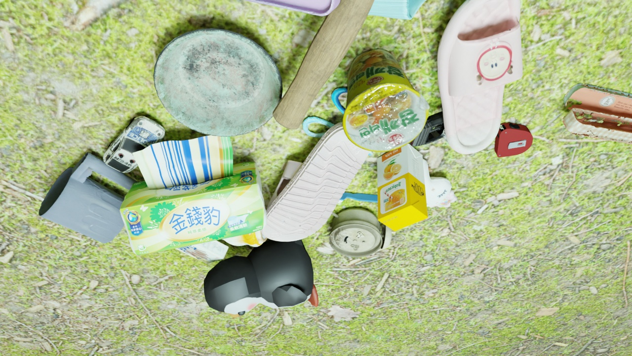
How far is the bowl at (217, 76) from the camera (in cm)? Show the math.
Edge pixels: (153, 81), (281, 81)
Actual size parallel to the image plane ≈ 16.3 cm
Apparent size = 281 − 153 = 128 px
Focal length ≈ 450 px
Distance = focal length × actual size ÷ apparent size = 450 × 16.3 ÷ 128 = 57.3 cm
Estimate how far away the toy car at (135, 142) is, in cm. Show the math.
Edge pixels: (155, 121), (112, 167)
Actual size parallel to the image plane ≈ 9.0 cm
Apparent size = √((155 − 112)² + (167 − 121)²) = 63 px
Distance = focal length × actual size ÷ apparent size = 450 × 9.0 ÷ 63 = 64.3 cm
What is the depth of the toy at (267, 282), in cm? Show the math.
Edge pixels: (204, 284), (313, 270)
Actual size parallel to the image plane ≈ 19.2 cm
Apparent size = √((313 − 204)² + (284 − 270)²) = 110 px
Distance = focal length × actual size ÷ apparent size = 450 × 19.2 ÷ 110 = 78.5 cm
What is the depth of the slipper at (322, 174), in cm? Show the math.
Edge pixels: (352, 142), (275, 241)
Actual size parallel to the image plane ≈ 19.3 cm
Apparent size = √((352 − 275)² + (241 − 142)²) = 125 px
Distance = focal length × actual size ÷ apparent size = 450 × 19.3 ÷ 125 = 69.5 cm
